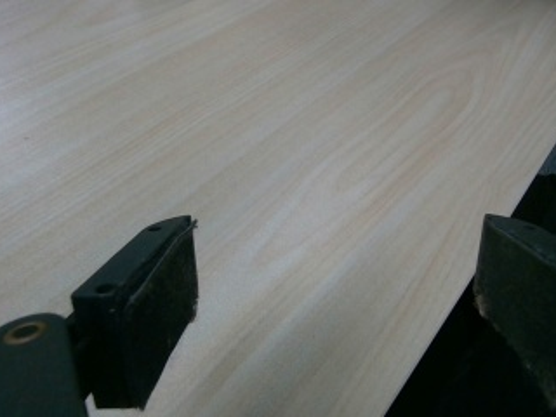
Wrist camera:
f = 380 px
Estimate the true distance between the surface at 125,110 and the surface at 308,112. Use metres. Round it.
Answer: around 0.09 metres
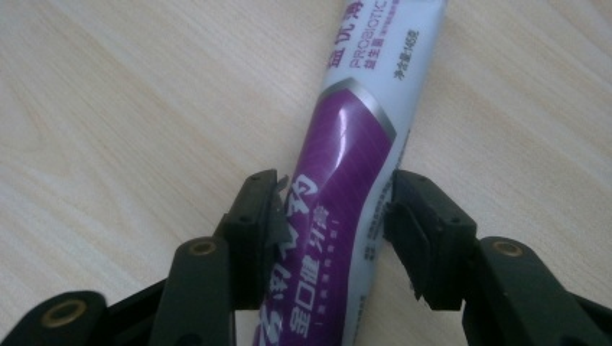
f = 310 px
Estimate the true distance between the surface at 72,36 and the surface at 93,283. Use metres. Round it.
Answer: around 0.10 metres
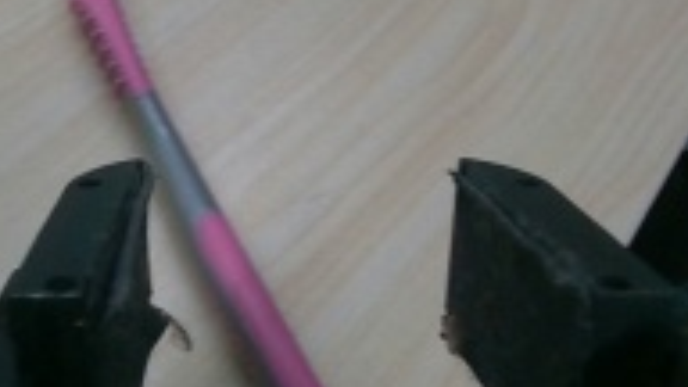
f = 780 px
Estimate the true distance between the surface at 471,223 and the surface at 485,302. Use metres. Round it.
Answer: around 0.01 metres
